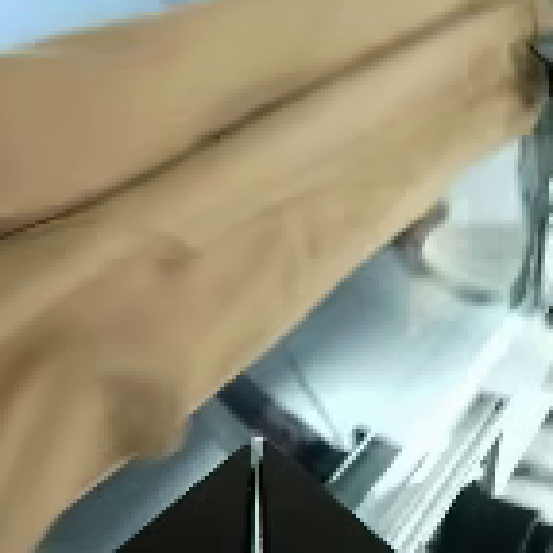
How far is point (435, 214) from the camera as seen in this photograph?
0.641 m

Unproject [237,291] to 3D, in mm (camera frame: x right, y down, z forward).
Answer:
(-17, 7, 416)

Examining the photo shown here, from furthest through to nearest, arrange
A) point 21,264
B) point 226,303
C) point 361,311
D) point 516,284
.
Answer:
point 516,284, point 361,311, point 226,303, point 21,264

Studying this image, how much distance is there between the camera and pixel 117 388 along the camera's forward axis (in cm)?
35.5

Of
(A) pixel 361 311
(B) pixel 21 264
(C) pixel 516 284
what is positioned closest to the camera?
(B) pixel 21 264

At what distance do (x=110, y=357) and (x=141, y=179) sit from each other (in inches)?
2.64

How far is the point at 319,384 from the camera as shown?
0.543m

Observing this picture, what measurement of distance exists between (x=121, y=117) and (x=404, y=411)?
1.452 feet

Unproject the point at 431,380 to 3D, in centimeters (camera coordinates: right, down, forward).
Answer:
(12.4, 8.4, 74.2)

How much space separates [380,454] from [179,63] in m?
0.416

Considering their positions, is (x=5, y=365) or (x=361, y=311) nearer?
(x=5, y=365)

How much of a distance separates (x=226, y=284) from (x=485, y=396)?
0.559 meters

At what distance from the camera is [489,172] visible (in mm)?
719

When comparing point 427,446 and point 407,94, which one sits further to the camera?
point 427,446

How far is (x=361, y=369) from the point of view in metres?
0.599

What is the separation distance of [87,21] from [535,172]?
0.614 m

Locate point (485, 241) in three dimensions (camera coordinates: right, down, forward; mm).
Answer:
(170, -28, 765)

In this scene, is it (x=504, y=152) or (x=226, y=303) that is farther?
(x=504, y=152)

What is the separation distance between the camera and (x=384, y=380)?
643 mm

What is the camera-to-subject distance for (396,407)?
68.3 centimetres

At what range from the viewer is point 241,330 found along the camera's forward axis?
1.395 feet

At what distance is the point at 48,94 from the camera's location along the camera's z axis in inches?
11.36

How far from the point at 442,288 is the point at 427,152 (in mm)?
157
